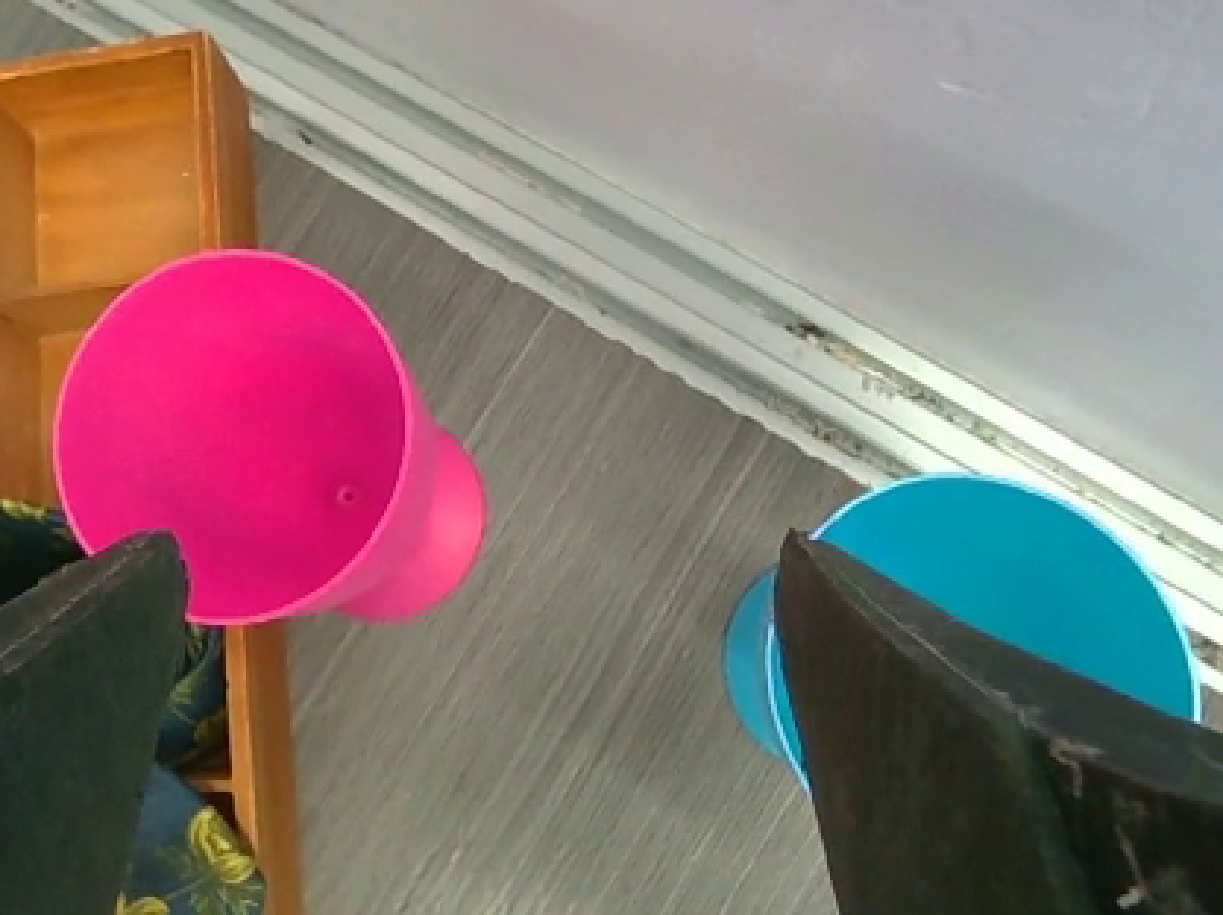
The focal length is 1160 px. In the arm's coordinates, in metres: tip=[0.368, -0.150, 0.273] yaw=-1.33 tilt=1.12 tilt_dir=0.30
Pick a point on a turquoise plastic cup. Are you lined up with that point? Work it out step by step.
Turquoise plastic cup: pixel (998, 555)
Going straight down, the gripper lands at: (581, 652)
Offset right in the picture ~ 0.101 m
Offset up in the picture ~ 0.014 m
Picture right, in the arm's axes = (cos(yaw), sin(yaw)) = (cos(-1.33), sin(-1.33)) = (0.238, -0.971)
Picture up, in the arm's axes = (-sin(yaw), cos(yaw)) = (0.971, 0.238)
Move = offset right * picture right + offset up * picture up = 0.101 * (0.238, -0.971) + 0.014 * (0.971, 0.238) = (0.038, -0.095) m
Goal = tip + move = (0.368, -0.150) + (0.038, -0.095) = (0.406, -0.245) m
Length of the move = sqrt(0.038**2 + (-0.095)**2) = 0.102 m
Lined up (within 0.02 m)? 0.102 >= 0.02, so no
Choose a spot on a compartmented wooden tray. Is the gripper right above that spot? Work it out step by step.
Compartmented wooden tray: pixel (112, 153)
Going straight down, the gripper lands at: (581, 652)
Offset right in the picture ~ -0.177 m
Offset up in the picture ~ 0.190 m
Picture right, in the arm's axes = (cos(yaw), sin(yaw)) = (cos(-1.33), sin(-1.33)) = (0.238, -0.971)
Picture up, in the arm's axes = (-sin(yaw), cos(yaw)) = (0.971, 0.238)
Move = offset right * picture right + offset up * picture up = -0.177 * (0.238, -0.971) + 0.190 * (0.971, 0.238) = (0.142, 0.217) m
Goal = tip + move = (0.368, -0.150) + (0.142, 0.217) = (0.510, 0.067) m
Length of the move = sqrt(0.142**2 + 0.217**2) = 0.259 m
Lined up (within 0.02 m)? 0.259 >= 0.02, so no
